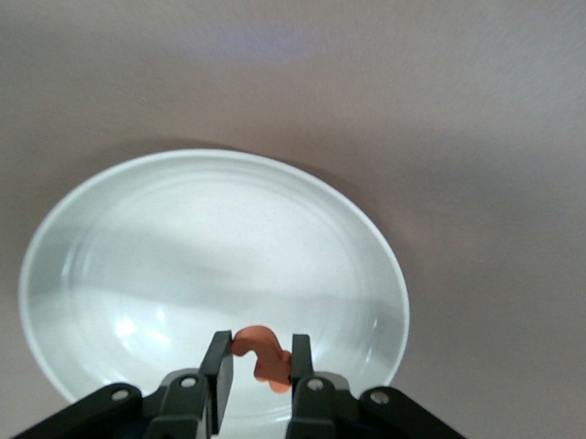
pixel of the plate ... (x=101, y=267)
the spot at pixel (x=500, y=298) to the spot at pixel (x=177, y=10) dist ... 22.7 centimeters
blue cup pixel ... No blue cup in view
